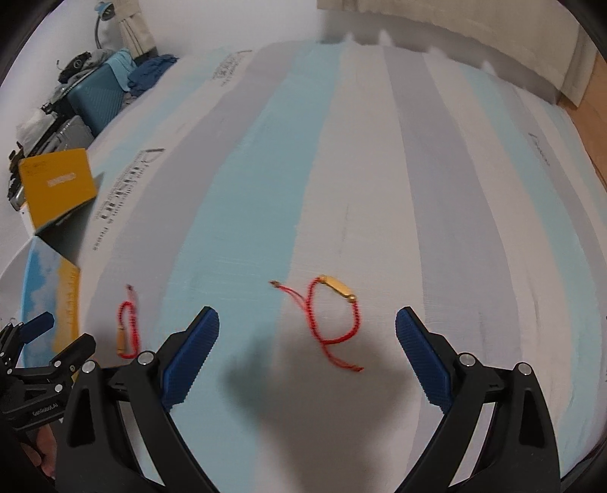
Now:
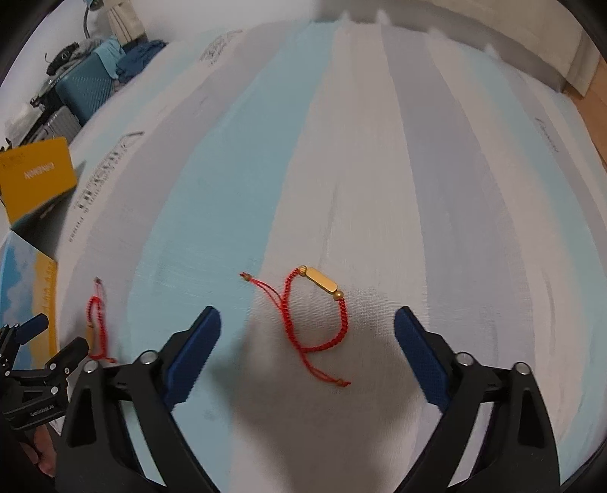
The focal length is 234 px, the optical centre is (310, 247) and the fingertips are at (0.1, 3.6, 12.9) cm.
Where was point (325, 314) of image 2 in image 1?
[341, 313]
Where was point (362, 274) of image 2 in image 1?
[370, 280]
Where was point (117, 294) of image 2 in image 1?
[150, 299]
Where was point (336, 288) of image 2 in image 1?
[350, 293]
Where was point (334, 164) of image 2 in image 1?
[345, 185]
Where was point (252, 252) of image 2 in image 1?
[279, 262]
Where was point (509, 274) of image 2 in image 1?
[498, 280]
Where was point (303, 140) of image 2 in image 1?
[318, 162]
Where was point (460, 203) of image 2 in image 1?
[454, 216]
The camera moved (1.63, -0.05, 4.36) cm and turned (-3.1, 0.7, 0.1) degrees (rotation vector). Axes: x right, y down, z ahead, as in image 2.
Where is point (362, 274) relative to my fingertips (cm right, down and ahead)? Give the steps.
Match in image 1: (370, 280)
Lens distortion: small
Corrected for the turn = (370, 280) rotated by (3.1, -0.7, -0.1) degrees = (367, 267)
Disparity in y = 267 − 274 = -7 px, too small to triangulate
Depth ≈ 19.5 cm
Right of the camera ≈ 4.5 cm
Down from the camera ≈ 2.3 cm
Offset = (right, down, depth) − fingertips = (4.5, 2.3, 19.5) − (0.1, 3.6, 12.9) = (4.4, -1.3, 6.6) cm
Is that point where the fingertips would close? no
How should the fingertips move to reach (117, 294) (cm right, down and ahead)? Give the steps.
Match in image 1: (150, 299)
Lens distortion: too large to triangulate
Depth ≈ 19.3 cm
Right of the camera ≈ -21.7 cm
Down from the camera ≈ 5.3 cm
Offset = (right, down, depth) − fingertips = (-21.7, 5.3, 19.3) − (0.1, 3.6, 12.9) = (-21.8, 1.7, 6.4) cm
Is that point where the fingertips would close? no
